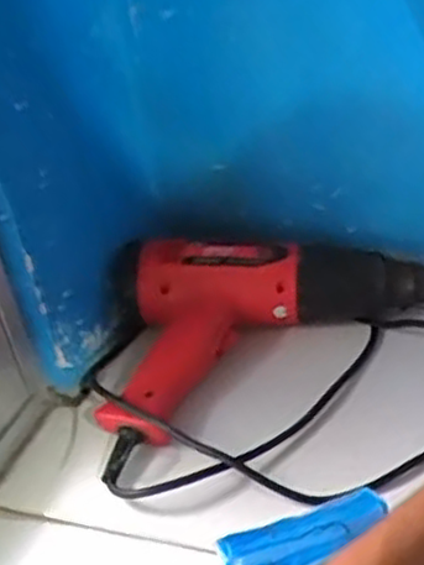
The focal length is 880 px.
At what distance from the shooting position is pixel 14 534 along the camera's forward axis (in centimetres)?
61.1

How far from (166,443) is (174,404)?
30mm

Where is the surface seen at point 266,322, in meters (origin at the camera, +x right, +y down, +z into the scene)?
(0.044, 0.033, 0.718)

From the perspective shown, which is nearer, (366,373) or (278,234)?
(366,373)

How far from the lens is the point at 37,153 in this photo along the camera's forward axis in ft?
2.114

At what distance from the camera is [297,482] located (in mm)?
603

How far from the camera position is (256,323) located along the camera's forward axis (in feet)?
2.343

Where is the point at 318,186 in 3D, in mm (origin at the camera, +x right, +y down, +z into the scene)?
(89, -79, 743)

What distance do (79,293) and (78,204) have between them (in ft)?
0.226

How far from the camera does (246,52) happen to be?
721 millimetres

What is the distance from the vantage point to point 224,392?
2.229 feet

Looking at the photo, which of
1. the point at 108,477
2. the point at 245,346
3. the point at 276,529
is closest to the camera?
the point at 276,529

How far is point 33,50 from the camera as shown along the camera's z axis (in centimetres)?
63.3

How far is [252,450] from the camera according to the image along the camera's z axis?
0.624 m

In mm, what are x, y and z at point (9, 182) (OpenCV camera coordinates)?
(-135, -65, 625)

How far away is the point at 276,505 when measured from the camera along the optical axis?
1.993 feet

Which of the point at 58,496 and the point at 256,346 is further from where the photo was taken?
the point at 256,346

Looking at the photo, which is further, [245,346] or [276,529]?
[245,346]

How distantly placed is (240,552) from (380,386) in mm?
222

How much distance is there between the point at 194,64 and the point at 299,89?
89 millimetres

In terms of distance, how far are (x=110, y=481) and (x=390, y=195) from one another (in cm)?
32.3

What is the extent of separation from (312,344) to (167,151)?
0.198 metres

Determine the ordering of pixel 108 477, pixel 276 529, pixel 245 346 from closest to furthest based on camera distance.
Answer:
pixel 276 529
pixel 108 477
pixel 245 346
